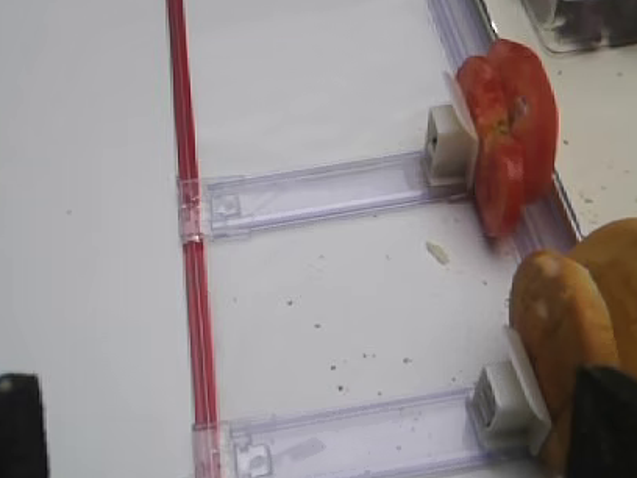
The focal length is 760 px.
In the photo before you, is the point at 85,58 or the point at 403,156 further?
the point at 85,58

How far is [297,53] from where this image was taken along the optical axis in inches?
18.52

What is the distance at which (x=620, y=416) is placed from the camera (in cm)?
9.5

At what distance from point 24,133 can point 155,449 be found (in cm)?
21.4

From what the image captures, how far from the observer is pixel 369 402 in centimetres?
34.3

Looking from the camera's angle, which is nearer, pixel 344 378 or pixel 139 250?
pixel 344 378

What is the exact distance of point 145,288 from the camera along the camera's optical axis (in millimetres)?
384

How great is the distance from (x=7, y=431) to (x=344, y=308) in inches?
11.09

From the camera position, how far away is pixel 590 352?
0.846 feet

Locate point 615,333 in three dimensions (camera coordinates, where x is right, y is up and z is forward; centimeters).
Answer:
(11.3, -3.6, 29.5)

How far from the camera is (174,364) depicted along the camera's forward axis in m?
0.36

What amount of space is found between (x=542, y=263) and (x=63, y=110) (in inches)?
11.88

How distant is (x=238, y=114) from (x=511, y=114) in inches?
6.36

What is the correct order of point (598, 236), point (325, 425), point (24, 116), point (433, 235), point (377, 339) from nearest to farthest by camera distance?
1. point (598, 236)
2. point (325, 425)
3. point (377, 339)
4. point (433, 235)
5. point (24, 116)

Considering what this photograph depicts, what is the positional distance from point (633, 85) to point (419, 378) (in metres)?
0.22

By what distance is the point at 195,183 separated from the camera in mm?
419

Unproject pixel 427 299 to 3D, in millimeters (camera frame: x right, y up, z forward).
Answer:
(53, -29, 372)

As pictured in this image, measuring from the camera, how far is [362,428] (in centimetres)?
33.7

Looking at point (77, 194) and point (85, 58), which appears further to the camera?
point (85, 58)

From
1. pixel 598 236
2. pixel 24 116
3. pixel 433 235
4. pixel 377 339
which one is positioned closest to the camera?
pixel 598 236

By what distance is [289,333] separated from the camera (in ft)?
1.20

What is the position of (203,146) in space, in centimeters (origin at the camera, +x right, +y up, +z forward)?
(-6.5, 5.3, 43.4)
